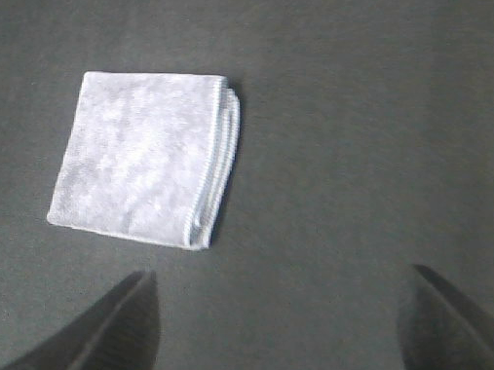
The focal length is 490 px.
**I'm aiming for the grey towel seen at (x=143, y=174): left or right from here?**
left

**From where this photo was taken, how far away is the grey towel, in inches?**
18.0

